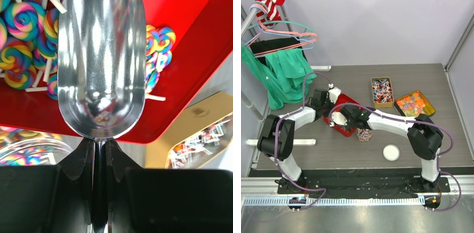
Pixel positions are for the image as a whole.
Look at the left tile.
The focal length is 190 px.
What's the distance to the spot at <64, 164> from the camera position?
The estimated depth of the spot at <64, 164> from the camera is 83 millimeters.
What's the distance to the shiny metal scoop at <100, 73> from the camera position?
The estimated depth of the shiny metal scoop at <100, 73> from the camera is 119 millimeters.
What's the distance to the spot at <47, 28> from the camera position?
The estimated depth of the spot at <47, 28> from the camera is 134 millimeters.
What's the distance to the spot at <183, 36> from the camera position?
The estimated depth of the spot at <183, 36> from the camera is 217 millimeters.
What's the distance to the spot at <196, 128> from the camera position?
The estimated depth of the spot at <196, 128> from the camera is 289 millimeters.
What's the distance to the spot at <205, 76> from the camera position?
The estimated depth of the spot at <205, 76> from the camera is 198 millimeters.
